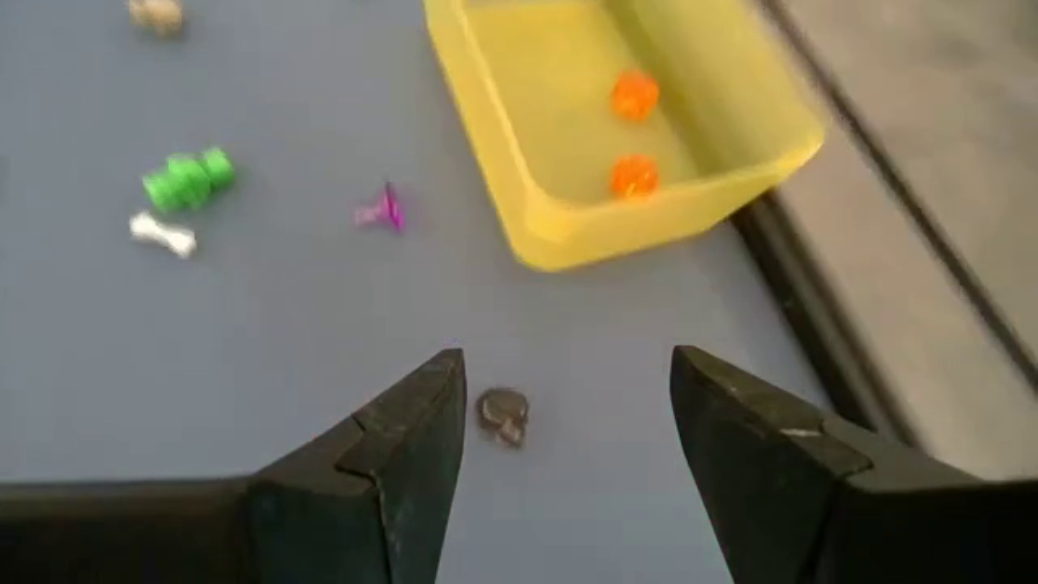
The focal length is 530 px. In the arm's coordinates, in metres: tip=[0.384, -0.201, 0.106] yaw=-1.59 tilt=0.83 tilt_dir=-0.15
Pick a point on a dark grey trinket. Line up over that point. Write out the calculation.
Dark grey trinket: pixel (505, 412)
Going straight down, the gripper lands at: (502, 461)
Gap right in the image ≈ 0.000 m
Gap up in the image ≈ 0.017 m
Image right, in the arm's axes = (cos(yaw), sin(yaw)) = (cos(-1.59), sin(-1.59)) = (-0.019, -1.000)
Image up, in the arm's axes = (-sin(yaw), cos(yaw)) = (1.000, -0.019)
Move = gap right × image right + gap up × image up = 0.000 × (-0.019, -1.000) + 0.017 × (1.000, -0.019) = (0.017, 0.000) m
New position = tip + move = (0.384, -0.201) + (0.017, 0.000) = (0.401, -0.201) m
Distance to move = √(0.017² + 0.000²) = 0.017 m
Already lined up (within 0.02 m)? 0.017 < 0.02, so yes
